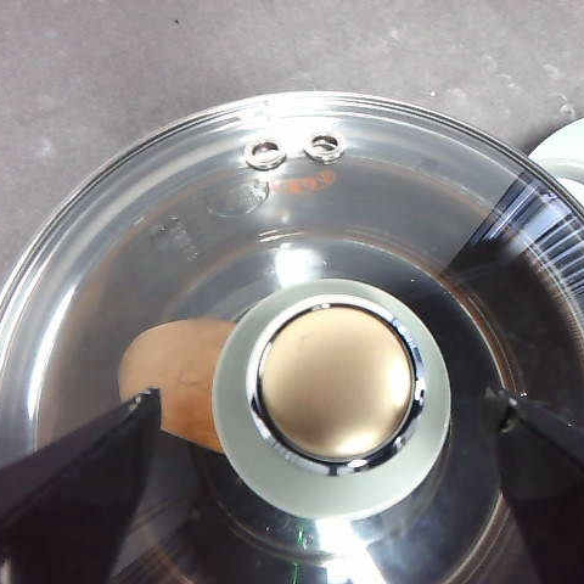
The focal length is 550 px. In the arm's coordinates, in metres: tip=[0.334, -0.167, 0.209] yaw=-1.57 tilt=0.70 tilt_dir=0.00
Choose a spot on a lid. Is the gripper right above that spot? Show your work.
Lid: pixel (267, 197)
Spot straight below the gripper: (322, 406)
Gap right in the image ≈ -0.024 m
Gap up in the image ≈ 0.099 m
Image right, in the arm's axes = (cos(yaw), sin(yaw)) = (cos(-1.57), sin(-1.57)) = (0.001, -1.000)
Image up, in the arm's axes = (-sin(yaw), cos(yaw)) = (1.000, 0.001)
Move = gap right × image right + gap up × image up = -0.024 × (0.001, -1.000) + 0.099 × (1.000, 0.001) = (0.099, 0.024) m
Target = tip + move = (0.334, -0.167) + (0.099, 0.024) = (0.433, -0.143) m
Distance to move = √(0.099² + 0.024²) = 0.102 m
Lined up (within 0.02 m)? 0.102 ≥ 0.02, so no
